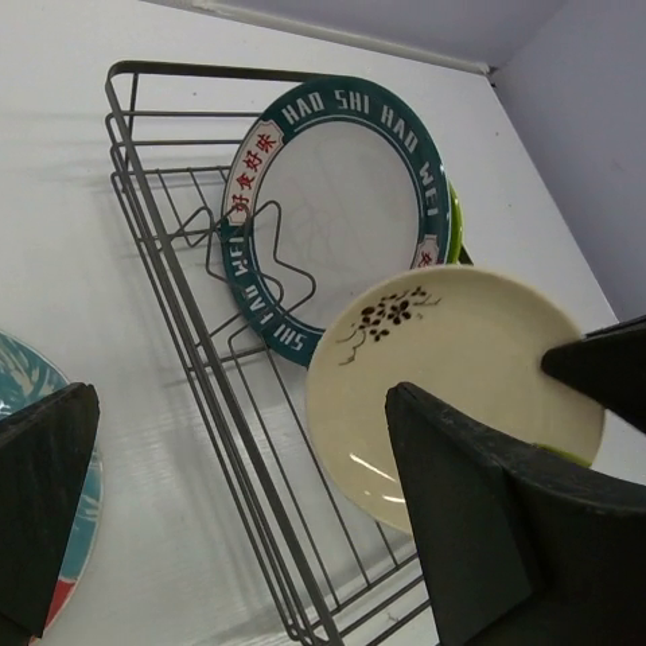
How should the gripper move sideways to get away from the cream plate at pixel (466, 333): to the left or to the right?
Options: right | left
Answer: left
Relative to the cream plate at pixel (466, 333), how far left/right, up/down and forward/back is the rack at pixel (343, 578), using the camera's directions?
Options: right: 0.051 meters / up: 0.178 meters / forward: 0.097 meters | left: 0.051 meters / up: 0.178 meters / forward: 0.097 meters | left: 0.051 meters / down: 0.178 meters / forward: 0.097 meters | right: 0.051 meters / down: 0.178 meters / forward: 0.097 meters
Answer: left: 0.051 meters / down: 0.178 meters / forward: 0.097 meters
